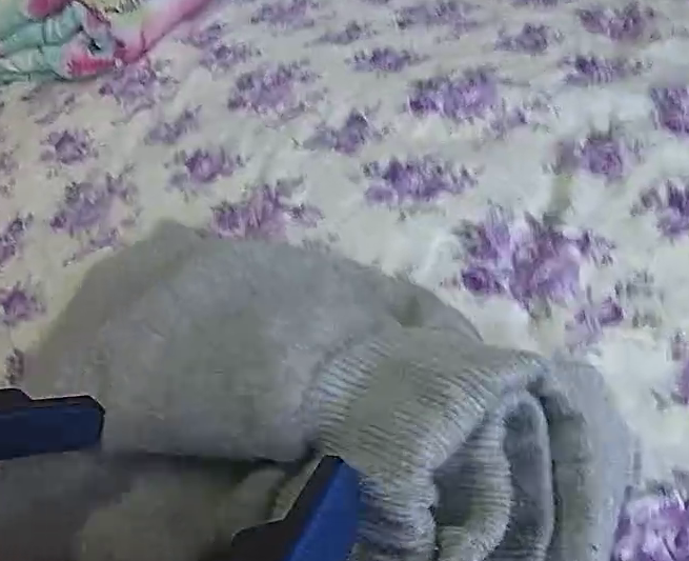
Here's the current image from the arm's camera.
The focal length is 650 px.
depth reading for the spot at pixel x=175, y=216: 0.401 metres.
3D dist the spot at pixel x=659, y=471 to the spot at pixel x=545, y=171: 0.184 metres.
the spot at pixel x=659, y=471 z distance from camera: 0.204 metres.
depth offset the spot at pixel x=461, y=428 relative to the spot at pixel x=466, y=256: -0.172 metres.
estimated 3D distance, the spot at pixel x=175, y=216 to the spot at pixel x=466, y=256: 0.195 metres.
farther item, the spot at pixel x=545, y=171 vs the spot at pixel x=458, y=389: The spot at pixel x=545, y=171.
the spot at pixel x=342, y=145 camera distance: 0.399 metres.
